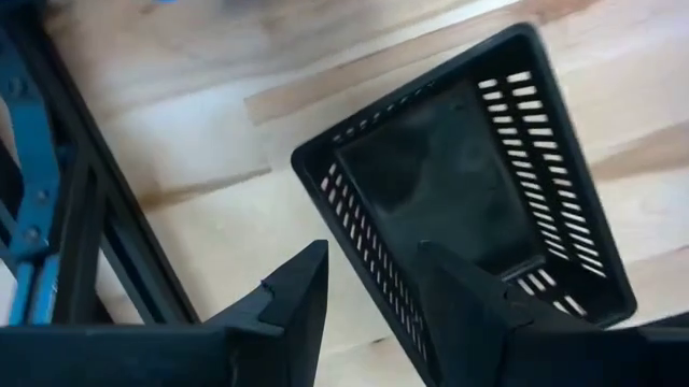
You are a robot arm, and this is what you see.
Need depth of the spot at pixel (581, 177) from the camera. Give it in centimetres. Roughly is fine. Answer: 17
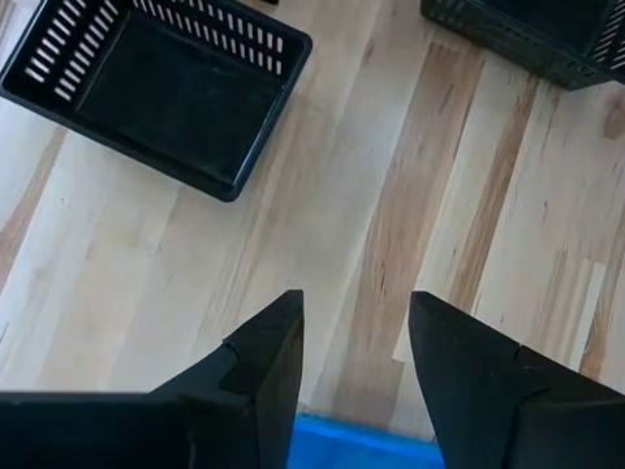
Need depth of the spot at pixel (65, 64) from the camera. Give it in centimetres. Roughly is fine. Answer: 29
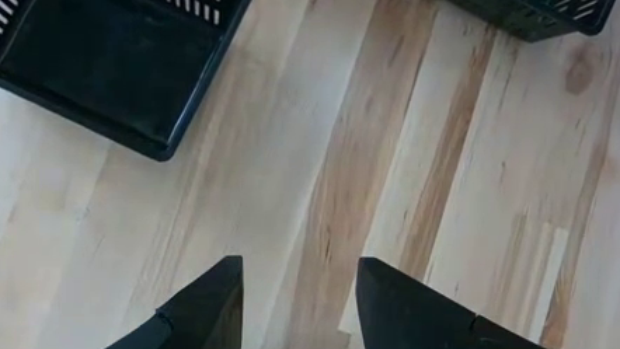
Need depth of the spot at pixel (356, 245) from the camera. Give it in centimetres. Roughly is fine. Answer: 31
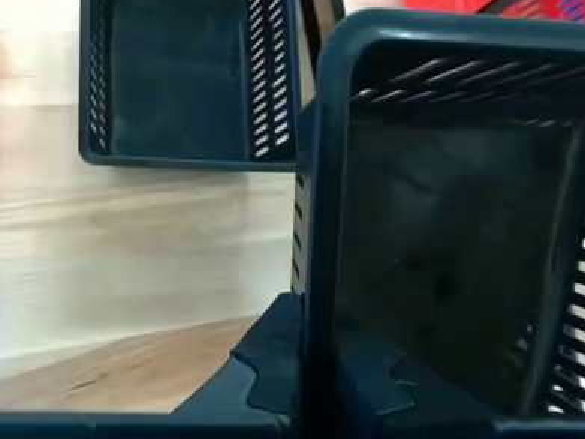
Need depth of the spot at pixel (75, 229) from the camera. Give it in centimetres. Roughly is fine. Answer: 27
